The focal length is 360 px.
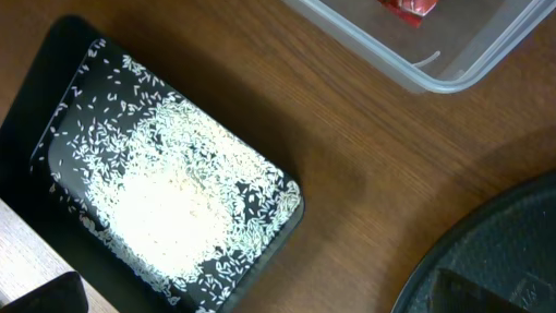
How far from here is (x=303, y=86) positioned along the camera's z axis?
0.974 ft

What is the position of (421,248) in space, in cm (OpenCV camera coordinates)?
(11.2, 7.2, 28.0)

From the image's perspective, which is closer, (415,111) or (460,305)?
(460,305)

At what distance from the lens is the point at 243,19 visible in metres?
0.31

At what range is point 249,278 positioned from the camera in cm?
30.8

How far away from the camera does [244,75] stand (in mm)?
308

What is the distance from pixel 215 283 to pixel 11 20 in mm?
346

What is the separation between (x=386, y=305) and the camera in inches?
11.31

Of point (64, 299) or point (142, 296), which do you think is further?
point (142, 296)

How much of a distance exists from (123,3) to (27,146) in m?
0.17

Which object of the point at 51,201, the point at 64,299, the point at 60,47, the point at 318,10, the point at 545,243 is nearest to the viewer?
the point at 64,299

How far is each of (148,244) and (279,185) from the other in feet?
0.46

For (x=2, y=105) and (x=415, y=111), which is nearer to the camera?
(x=415, y=111)

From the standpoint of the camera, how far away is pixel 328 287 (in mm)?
297

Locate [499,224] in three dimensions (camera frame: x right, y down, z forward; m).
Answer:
(0.161, 0.049, 0.262)

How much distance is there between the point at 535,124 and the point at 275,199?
0.658 ft

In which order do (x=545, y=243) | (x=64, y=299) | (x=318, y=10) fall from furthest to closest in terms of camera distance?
(x=545, y=243)
(x=318, y=10)
(x=64, y=299)

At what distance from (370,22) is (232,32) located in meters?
0.12

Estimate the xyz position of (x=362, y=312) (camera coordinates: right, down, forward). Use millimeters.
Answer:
(70, 129, 292)

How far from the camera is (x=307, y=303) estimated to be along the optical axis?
0.30 m

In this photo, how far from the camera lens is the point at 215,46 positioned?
313 millimetres

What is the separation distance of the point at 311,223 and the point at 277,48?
0.491ft

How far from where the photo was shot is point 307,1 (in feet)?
0.65
